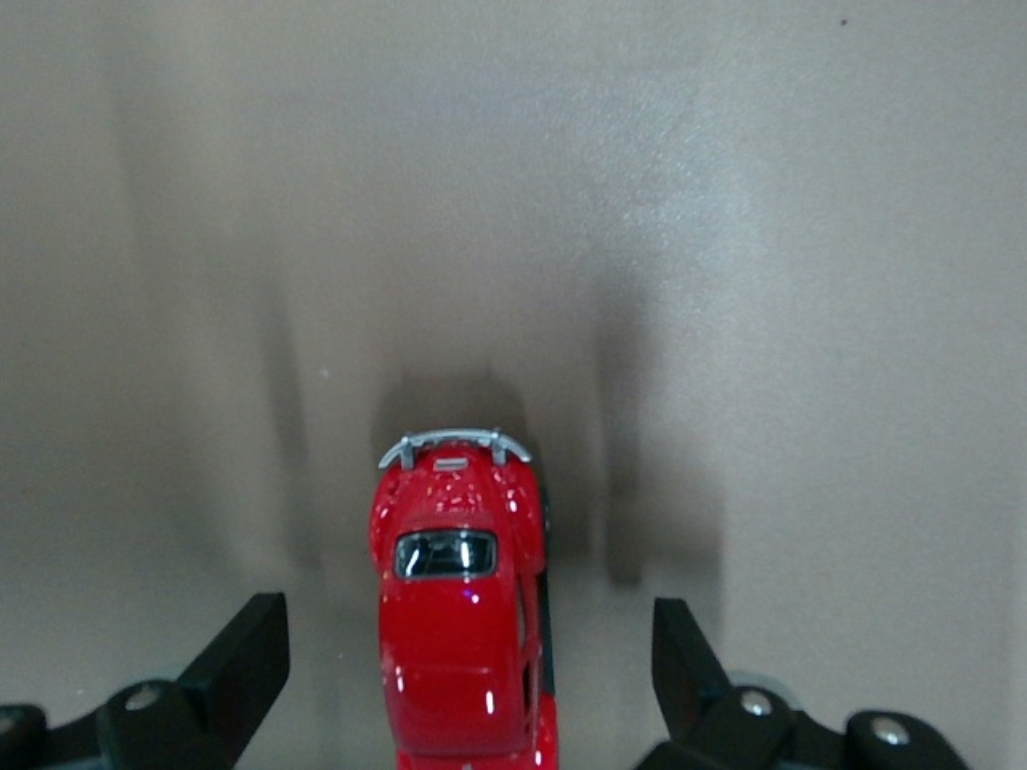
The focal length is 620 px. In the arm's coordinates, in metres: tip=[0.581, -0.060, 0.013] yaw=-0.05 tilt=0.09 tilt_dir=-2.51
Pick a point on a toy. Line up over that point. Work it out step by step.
Toy: at (462, 618)
Spot straight below the gripper: (476, 613)
Gap right in the picture ≈ 0.000 m
Gap up in the picture ≈ 0.013 m
Picture right, in the arm's axes = (cos(yaw), sin(yaw)) = (cos(-0.05), sin(-0.05)) = (0.999, -0.050)
Picture up, in the arm's axes = (-sin(yaw), cos(yaw)) = (0.050, 0.999)
Move = gap right · picture right + gap up · picture up = 0.000 · (0.999, -0.050) + 0.013 · (0.050, 0.999) = (0.001, 0.013) m
Goal = tip + move = (0.581, -0.060) + (0.001, 0.013) = (0.582, -0.047) m
Distance to move = √(0.001² + 0.013²) = 0.013 m
Lined up already (within 0.02 m)? 0.013 < 0.02, so yes
